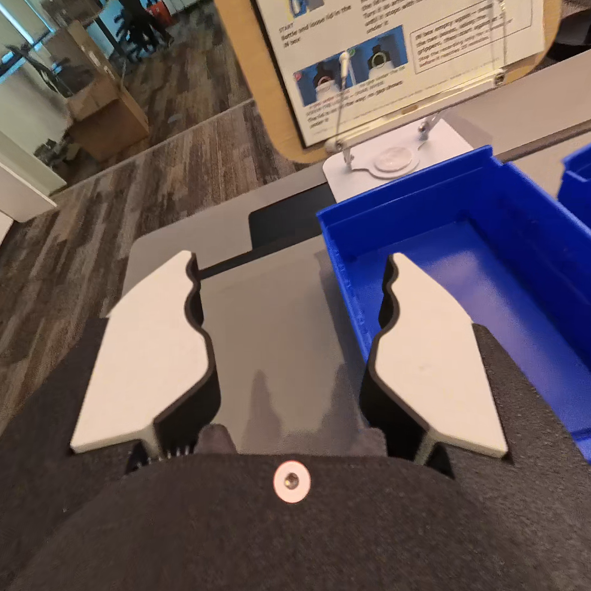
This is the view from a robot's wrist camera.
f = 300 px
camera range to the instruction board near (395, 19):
30 cm
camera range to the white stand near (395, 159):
49 cm
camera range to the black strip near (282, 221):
53 cm
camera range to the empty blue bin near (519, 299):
34 cm
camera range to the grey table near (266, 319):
44 cm
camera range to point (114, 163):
274 cm
